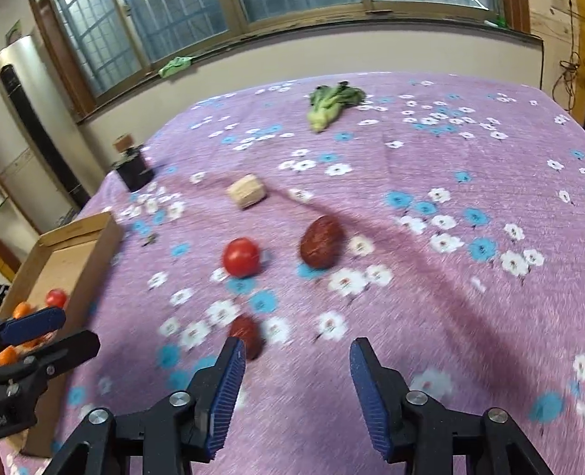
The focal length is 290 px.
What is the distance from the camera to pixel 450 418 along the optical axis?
62mm

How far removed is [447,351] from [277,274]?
0.445 ft

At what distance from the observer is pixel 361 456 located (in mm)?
117

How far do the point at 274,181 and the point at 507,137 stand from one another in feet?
1.031

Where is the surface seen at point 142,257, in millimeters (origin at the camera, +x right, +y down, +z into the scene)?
(-167, 19, 287)

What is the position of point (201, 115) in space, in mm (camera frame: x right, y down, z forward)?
(-214, -294, 616)

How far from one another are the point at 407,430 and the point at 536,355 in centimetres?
13.3

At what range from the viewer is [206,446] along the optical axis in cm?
5.8

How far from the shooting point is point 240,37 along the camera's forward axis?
1.132m

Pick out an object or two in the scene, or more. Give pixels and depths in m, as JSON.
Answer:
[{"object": "smaller date", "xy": [248, 330], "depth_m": 0.175}]

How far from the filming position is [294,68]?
1.151m

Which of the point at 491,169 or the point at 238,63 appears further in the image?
the point at 238,63

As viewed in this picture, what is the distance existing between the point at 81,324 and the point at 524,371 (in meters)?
0.382

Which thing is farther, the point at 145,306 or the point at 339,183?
the point at 339,183

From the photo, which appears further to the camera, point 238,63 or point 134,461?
point 238,63

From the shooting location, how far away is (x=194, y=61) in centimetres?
120.0

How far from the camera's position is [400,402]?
70mm

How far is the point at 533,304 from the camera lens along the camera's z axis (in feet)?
0.471
